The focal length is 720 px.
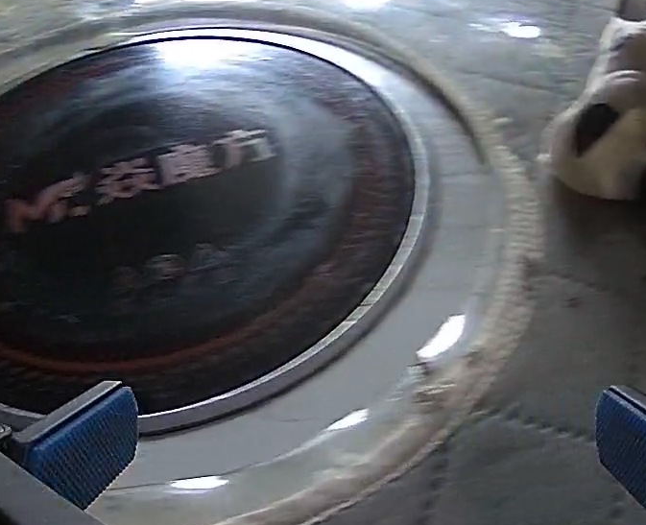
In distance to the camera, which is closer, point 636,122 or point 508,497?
point 508,497

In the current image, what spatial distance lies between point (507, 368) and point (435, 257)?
55 mm

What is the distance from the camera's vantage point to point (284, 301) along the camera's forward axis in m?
0.244

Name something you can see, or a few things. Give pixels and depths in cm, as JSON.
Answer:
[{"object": "round black hob", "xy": [154, 212], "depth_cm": 27.9}]

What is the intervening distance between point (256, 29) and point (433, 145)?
13.6 cm

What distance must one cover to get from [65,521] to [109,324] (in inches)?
6.61

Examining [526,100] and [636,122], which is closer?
[636,122]

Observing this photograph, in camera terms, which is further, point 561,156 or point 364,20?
point 364,20

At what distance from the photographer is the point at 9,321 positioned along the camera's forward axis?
0.793 feet

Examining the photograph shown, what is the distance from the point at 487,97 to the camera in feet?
1.042

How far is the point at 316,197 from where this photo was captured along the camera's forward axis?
0.925ft

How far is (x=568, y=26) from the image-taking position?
365 millimetres

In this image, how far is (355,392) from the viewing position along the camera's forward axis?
21.6cm

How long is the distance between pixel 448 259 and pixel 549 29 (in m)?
0.185

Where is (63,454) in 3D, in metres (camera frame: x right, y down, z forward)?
(-0.044, 0.033, 0.112)

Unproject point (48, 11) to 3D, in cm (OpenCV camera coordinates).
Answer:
(-17.4, -15.4, 40.5)

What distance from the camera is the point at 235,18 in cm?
38.7

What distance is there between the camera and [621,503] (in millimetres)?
182
